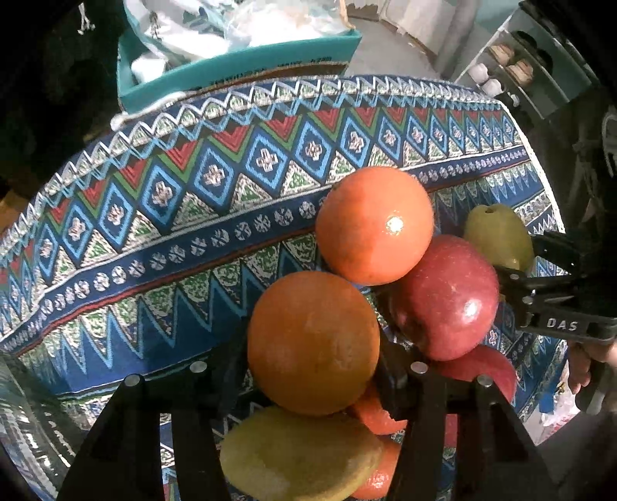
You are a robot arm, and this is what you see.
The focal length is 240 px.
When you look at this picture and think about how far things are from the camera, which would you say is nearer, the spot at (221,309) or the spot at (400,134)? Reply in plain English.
In the comparison between the spot at (221,309) and the spot at (400,134), the closer to the camera is the spot at (221,309).
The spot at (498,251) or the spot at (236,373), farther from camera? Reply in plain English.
As for the spot at (498,251) and the spot at (236,373), the farther away is the spot at (498,251).
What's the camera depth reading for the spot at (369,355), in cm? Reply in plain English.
The distance from the camera to the spot at (369,355) is 8.0 cm.
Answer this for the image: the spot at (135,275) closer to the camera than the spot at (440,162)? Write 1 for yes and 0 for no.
1
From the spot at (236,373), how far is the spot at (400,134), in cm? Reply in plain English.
Taking depth into account, the spot at (236,373) and the spot at (400,134) are 21.1 cm apart.
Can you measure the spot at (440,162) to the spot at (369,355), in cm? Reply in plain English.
The distance from the spot at (440,162) to the spot at (369,355) is 20.0 cm.
